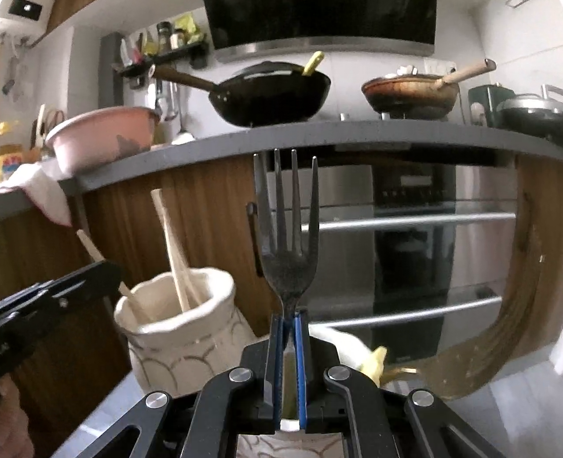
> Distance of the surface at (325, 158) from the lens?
about 0.517 metres
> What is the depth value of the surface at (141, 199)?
about 0.528 metres
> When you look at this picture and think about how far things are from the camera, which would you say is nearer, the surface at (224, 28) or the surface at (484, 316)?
the surface at (484, 316)
